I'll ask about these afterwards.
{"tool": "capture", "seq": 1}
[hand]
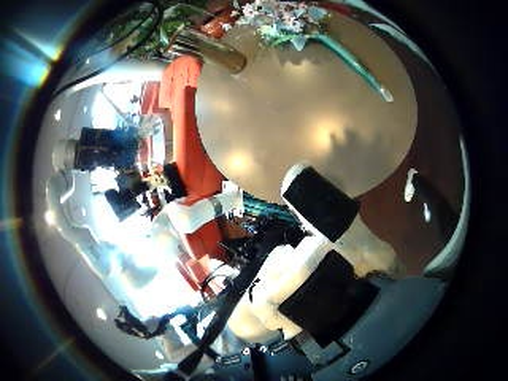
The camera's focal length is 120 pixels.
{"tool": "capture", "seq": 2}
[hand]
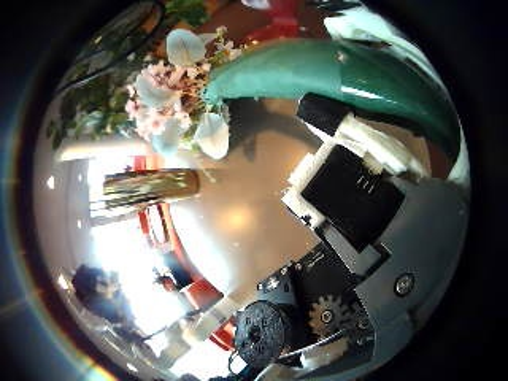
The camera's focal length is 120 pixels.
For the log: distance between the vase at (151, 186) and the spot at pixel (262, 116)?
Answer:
12.4 inches
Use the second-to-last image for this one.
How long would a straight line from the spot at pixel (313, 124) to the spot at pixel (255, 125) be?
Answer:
7.5 inches
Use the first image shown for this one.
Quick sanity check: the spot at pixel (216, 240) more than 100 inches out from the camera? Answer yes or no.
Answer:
No
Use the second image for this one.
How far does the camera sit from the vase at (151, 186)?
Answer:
10.0 inches
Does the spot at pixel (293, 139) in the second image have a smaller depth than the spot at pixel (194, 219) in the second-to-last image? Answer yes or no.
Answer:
Yes
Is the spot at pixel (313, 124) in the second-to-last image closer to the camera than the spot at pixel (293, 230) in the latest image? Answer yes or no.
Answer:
No
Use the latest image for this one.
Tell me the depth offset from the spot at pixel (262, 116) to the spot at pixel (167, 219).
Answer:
27.5 inches
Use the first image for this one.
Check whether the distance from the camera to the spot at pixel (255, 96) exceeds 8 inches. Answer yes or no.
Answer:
Yes
